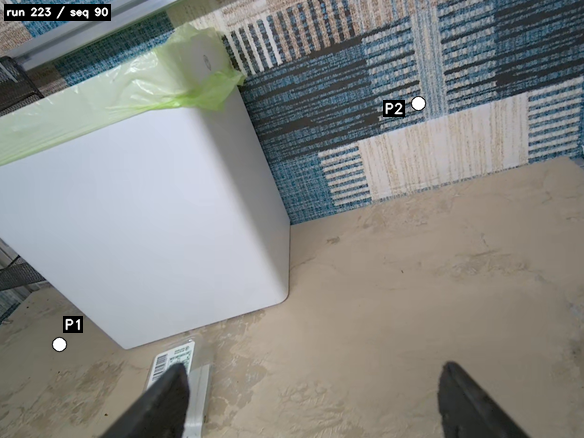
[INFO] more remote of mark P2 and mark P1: mark P1
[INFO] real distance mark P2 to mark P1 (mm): 699
